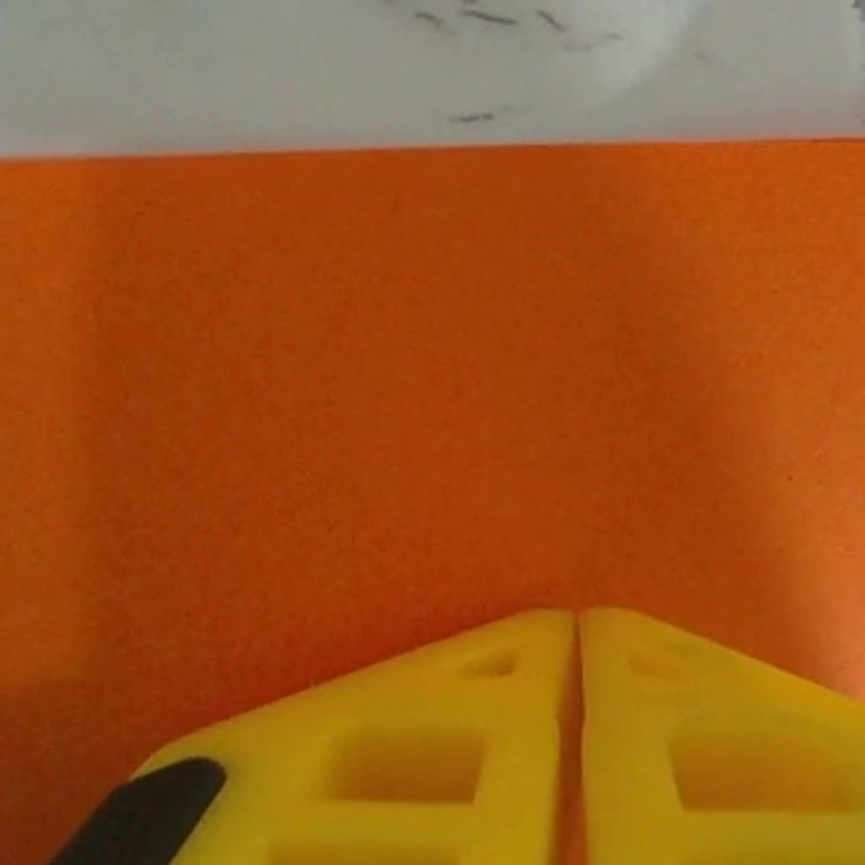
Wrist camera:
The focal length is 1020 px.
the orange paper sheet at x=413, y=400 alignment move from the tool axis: Left by 0.01m; up by 0.03m.
